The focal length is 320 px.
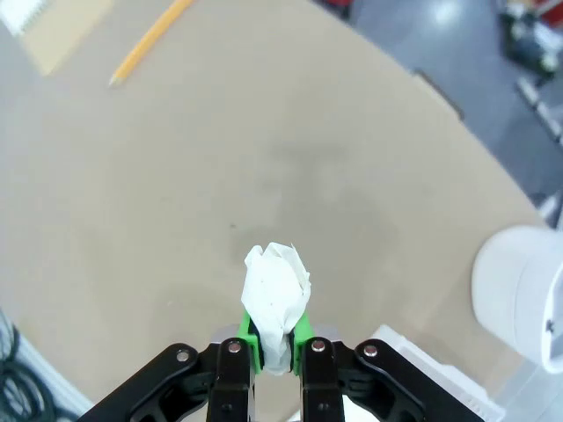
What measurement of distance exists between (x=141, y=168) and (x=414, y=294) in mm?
338

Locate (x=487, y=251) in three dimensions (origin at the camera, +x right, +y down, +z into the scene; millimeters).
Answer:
(234, 38, 309)

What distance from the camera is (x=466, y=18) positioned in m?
1.155

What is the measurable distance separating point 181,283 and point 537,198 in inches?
65.11

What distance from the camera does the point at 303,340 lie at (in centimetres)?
11.0

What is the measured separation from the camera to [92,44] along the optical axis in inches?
12.41

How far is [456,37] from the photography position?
116.6 cm

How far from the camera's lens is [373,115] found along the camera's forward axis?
320 millimetres

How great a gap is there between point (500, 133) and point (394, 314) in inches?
52.84

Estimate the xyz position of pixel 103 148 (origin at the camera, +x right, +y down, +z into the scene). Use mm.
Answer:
(-208, -82, 325)

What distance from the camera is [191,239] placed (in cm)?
33.2

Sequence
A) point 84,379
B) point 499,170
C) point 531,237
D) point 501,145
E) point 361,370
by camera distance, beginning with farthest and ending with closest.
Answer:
1. point 501,145
2. point 84,379
3. point 499,170
4. point 531,237
5. point 361,370

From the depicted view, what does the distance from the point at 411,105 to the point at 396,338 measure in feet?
0.811

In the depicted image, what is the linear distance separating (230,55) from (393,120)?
7.56 inches

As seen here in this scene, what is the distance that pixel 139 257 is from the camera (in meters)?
0.334

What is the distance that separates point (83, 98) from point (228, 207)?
0.771 feet

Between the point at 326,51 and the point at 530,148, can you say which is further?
the point at 530,148

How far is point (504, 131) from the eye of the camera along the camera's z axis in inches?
47.25

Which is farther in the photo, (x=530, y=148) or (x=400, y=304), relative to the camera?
(x=530, y=148)

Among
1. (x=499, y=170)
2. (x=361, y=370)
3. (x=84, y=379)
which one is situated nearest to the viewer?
(x=361, y=370)

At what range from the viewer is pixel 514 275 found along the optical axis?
24.9 centimetres

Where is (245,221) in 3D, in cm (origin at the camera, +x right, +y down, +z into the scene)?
(-3.7, 0.3, 33.0)
